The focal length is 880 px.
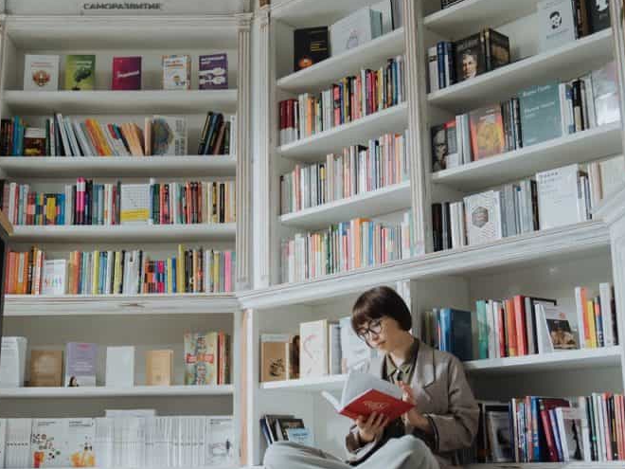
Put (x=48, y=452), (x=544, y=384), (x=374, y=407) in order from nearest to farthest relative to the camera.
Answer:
(x=374, y=407) < (x=544, y=384) < (x=48, y=452)

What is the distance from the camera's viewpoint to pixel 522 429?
3213 mm

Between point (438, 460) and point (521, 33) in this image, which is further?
point (521, 33)

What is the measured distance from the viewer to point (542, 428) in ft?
10.4

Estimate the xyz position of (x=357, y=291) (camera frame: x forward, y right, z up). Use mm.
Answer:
(3985, 204, -258)

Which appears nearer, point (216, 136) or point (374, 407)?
point (374, 407)

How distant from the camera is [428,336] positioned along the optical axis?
3580 mm

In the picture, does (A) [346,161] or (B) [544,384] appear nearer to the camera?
(B) [544,384]

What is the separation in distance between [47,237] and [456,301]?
221 cm

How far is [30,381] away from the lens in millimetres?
4476

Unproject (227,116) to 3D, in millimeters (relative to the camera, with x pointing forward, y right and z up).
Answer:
(4767, -461, 643)

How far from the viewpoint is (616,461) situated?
2934 millimetres

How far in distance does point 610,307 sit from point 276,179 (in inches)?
76.1

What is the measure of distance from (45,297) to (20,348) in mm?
291

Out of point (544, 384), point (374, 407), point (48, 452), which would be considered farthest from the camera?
point (48, 452)

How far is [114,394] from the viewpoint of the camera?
446cm

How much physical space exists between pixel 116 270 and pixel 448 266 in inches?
72.8

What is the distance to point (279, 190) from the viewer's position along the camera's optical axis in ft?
14.8

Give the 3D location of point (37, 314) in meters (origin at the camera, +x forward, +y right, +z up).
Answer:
(4.40, -1.38, -0.40)

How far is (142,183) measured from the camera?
4.84 metres

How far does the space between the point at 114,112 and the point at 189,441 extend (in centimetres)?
190

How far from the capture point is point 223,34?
15.8 feet

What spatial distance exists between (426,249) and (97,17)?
7.56ft
